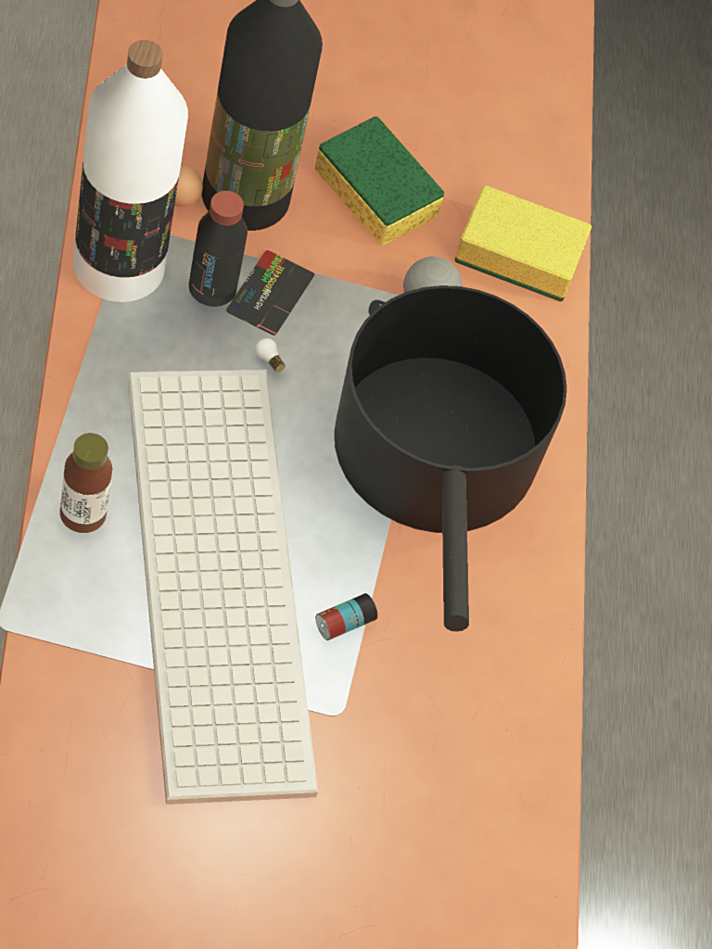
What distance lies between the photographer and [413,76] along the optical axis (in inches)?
109.48

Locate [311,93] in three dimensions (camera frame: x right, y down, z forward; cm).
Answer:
(-4.1, -35.2, 251.0)

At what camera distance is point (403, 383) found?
8.447 feet

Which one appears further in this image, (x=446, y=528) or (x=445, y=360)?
(x=445, y=360)

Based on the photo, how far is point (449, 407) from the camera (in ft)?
8.43

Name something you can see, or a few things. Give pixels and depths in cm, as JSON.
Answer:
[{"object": "bottle", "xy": [219, 251], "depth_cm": 251.8}, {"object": "sponge", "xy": [522, 243], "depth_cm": 263.9}]

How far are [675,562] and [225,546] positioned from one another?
3.486ft

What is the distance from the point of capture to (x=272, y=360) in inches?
100.56

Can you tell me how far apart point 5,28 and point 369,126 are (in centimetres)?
111.0

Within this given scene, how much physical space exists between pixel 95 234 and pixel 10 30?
1229 mm

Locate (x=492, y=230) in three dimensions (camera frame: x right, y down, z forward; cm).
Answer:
(13.3, -23.7, 264.2)

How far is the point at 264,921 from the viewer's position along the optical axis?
227.7 centimetres

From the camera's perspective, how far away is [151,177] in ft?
7.95

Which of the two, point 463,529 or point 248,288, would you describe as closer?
point 463,529

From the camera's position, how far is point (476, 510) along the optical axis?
8.105 ft

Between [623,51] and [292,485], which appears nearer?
[292,485]

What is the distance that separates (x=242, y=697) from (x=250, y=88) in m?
0.56

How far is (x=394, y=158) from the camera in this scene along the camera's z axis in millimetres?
2671
